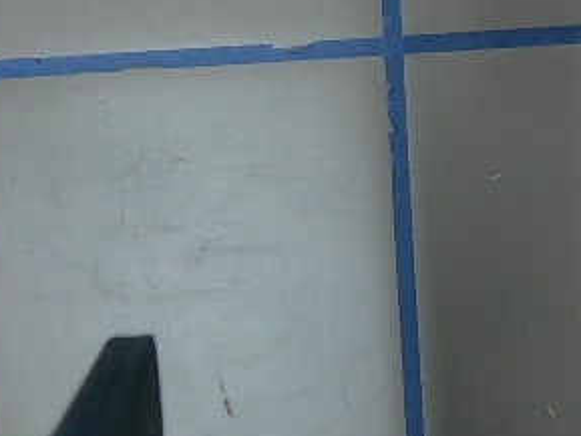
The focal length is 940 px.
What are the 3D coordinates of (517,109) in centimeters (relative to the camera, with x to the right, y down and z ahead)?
(12.0, -5.7, 48.8)

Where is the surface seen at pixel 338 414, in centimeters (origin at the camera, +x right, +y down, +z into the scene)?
(2.7, 10.8, 53.1)

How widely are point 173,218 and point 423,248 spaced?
135 mm

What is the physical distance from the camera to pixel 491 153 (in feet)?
1.622

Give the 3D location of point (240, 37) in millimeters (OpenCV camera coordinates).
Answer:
(-27, -95, 493)

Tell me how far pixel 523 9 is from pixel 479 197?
0.103 m

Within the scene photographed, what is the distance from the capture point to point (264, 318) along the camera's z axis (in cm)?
52.4

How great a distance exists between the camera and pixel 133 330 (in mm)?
531

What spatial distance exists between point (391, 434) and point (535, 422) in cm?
8.0

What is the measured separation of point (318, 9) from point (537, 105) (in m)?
0.127

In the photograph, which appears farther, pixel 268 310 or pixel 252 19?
pixel 268 310

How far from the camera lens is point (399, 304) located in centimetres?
51.5

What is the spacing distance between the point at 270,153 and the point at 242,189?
0.025 m

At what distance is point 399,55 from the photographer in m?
0.488

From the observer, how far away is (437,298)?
0.513m

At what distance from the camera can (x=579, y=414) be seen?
520 mm

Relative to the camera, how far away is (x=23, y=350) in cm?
53.9

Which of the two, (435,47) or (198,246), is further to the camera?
(198,246)

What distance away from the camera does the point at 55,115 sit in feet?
1.675

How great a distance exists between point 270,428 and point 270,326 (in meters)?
0.058
